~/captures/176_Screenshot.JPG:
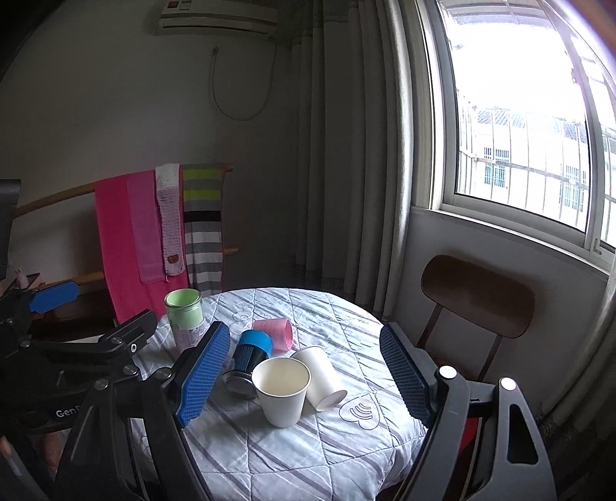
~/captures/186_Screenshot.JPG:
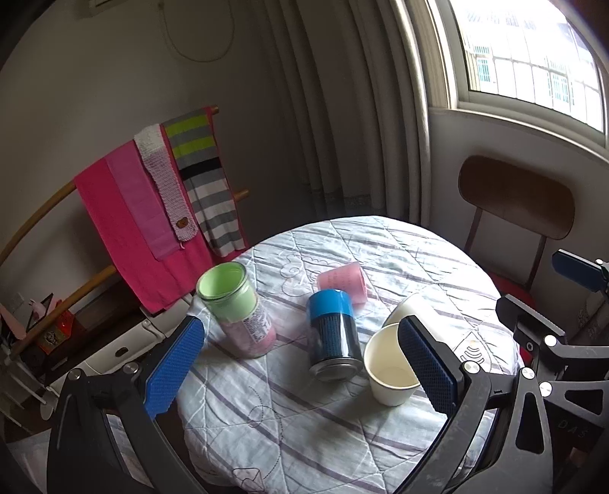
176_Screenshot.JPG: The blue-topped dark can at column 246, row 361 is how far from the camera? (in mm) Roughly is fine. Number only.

319

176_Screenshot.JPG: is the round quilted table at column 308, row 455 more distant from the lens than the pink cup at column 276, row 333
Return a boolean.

False

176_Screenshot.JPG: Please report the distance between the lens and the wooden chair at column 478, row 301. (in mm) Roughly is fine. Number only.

606

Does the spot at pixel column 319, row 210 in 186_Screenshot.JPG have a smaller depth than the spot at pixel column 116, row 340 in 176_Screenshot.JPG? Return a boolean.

False

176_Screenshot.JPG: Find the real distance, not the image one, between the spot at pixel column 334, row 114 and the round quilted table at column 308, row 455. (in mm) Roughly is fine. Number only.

1261

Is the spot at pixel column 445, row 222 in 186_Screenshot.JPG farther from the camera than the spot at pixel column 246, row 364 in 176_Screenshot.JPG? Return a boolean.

True

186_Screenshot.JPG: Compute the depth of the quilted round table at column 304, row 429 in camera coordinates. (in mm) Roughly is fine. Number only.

208

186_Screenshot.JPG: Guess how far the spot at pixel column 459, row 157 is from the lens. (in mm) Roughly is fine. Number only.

639

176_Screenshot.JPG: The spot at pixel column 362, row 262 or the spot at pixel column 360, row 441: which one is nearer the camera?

spot at pixel column 360, row 441

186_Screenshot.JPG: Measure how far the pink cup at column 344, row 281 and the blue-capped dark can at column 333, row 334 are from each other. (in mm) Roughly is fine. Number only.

93

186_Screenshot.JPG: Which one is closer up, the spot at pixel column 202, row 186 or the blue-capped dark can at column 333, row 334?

blue-capped dark can at column 333, row 334

